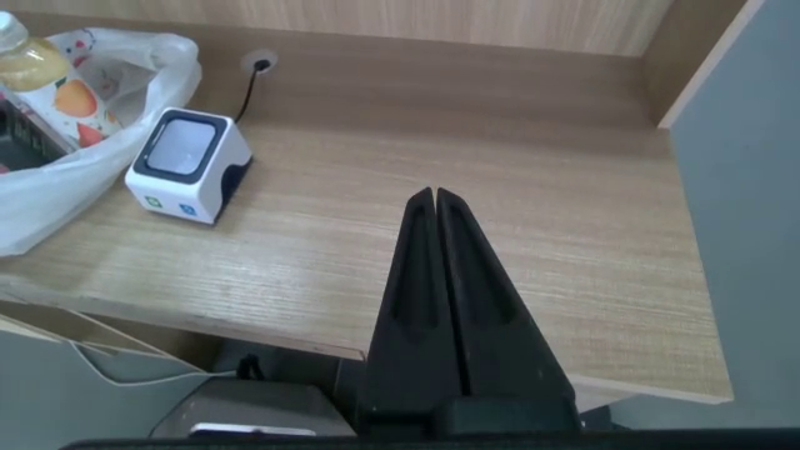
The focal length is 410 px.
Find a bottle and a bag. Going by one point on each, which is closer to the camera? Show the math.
Bottle: at (40, 76), depth ≈ 42.3 cm
Bag: at (138, 68), depth ≈ 54.8 cm
Comparison: 42.3 < 54.8
Closer: bottle
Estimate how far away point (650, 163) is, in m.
0.497
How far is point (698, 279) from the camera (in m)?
0.415
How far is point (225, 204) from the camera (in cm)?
47.0
